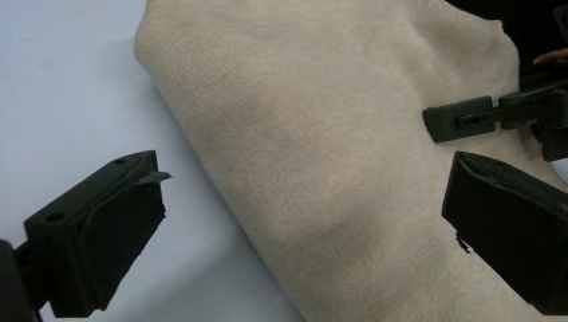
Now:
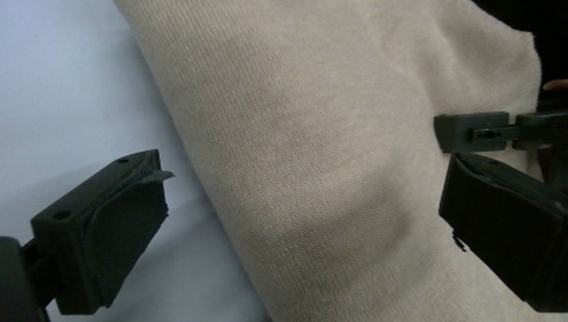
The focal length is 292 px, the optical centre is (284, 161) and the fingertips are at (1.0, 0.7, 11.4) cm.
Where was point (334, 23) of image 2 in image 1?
[313, 43]
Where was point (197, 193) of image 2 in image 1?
[219, 202]
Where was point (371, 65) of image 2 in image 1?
[349, 72]
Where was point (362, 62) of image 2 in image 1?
[340, 72]
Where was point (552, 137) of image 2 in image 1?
[536, 113]
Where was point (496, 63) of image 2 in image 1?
[471, 53]
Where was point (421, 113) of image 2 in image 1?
[404, 106]
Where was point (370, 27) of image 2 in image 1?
[351, 38]
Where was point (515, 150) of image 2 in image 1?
[505, 130]
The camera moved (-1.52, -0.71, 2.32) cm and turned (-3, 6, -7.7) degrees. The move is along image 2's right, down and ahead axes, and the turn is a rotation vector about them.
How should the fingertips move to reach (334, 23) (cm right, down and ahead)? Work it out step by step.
Match in image 1: (313, 43)
Lens distortion: small
Corrected for the turn = (313, 43) rotated by (3, -6, 7.7) degrees = (300, 29)
Disparity in x = 300 - 334 = -34 px
Pixels from centre = 300 - 284 = 16 px
Depth = (focal length * move right - pixels from centre * move ahead) / disparity = (292 * (-1.52) - 16 * 2.32) / (-34) = (-443.84 - 37.12) / (-34) = -480.96 / (-34) = 14.1 cm
Right of the camera = (x - centre x) * depth / focal length = (334 - 284) * 14.1 / 292 = 2.4 cm
Down from the camera = (y - centre y) * depth / focal length = (23 - 161) * 14.1 / 292 = -6.7 cm
Offset = (right, down, depth) - fingertips = (2.4, -6.7, 14.1) - (1.0, 0.7, 11.4) = (1.4, -7.4, 2.7) cm
Would the fingertips close on that exact spot? no
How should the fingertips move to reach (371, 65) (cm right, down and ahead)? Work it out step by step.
Match in image 1: (349, 72)
Lens distortion: small
Corrected for the turn = (349, 72) rotated by (3, -6, 7.7) degrees = (331, 65)
Disparity in x = 331 - 371 = -40 px
Pixels from centre = 331 - 284 = 47 px
Depth = (focal length * move right - pixels from centre * move ahead) / disparity = (292 * (-1.52) - 47 * 2.32) / (-40) = (-443.84 - 109.04) / (-40) = -552.88 / (-40) = 13.8 cm
Right of the camera = (x - centre x) * depth / focal length = (371 - 284) * 13.8 / 292 = 4.1 cm
Down from the camera = (y - centre y) * depth / focal length = (65 - 161) * 13.8 / 292 = -4.5 cm
Offset = (right, down, depth) - fingertips = (4.1, -4.5, 13.8) - (1.0, 0.7, 11.4) = (3.1, -5.2, 2.4) cm
Would the fingertips close on that exact spot? no
